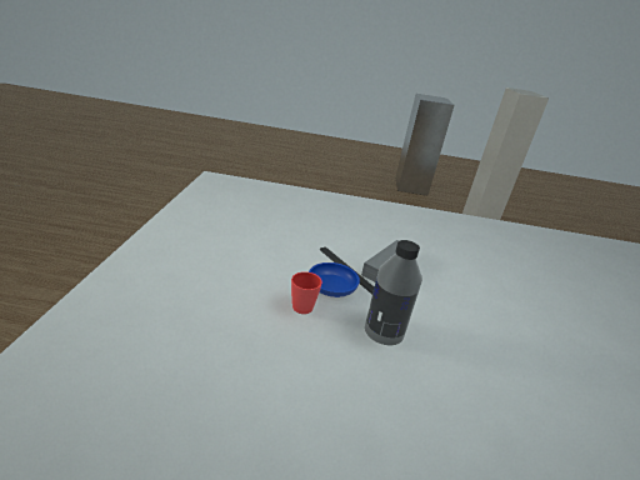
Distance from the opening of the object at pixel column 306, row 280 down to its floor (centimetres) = 5
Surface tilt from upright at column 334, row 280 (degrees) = 88
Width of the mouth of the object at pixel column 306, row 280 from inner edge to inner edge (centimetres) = 4
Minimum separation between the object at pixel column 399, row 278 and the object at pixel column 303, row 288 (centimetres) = 8
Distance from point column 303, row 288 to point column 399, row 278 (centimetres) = 17
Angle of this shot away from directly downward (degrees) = 61
